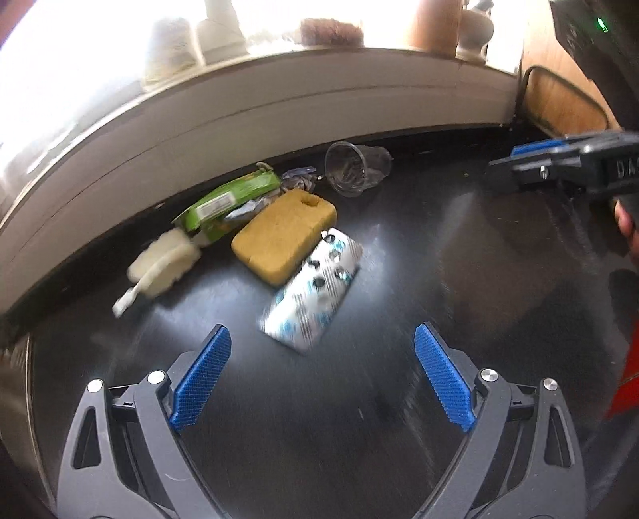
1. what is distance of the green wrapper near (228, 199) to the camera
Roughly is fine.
roughly 229 mm
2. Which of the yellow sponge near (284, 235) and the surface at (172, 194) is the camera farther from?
the surface at (172, 194)
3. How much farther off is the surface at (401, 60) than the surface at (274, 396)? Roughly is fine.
roughly 54 mm
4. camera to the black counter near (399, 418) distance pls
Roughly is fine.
roughly 155 mm
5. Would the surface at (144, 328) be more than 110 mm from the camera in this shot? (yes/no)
yes
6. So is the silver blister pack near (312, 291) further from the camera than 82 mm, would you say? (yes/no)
yes
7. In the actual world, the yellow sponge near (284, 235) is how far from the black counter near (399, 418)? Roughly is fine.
roughly 189 mm
